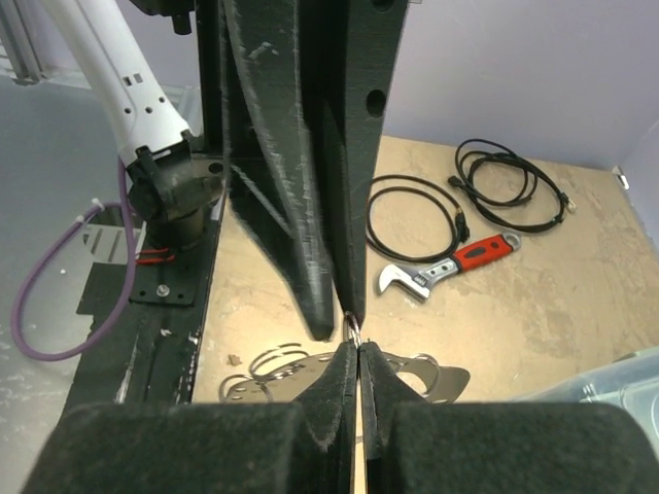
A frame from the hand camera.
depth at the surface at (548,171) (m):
0.801
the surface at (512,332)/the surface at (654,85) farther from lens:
surface at (654,85)
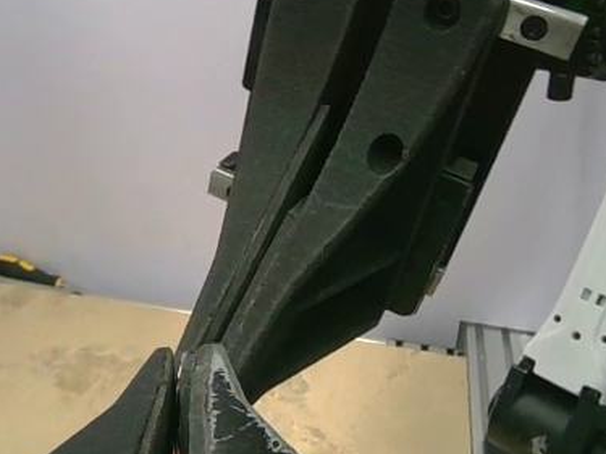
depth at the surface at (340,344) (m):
0.192
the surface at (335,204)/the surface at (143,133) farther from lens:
surface at (143,133)
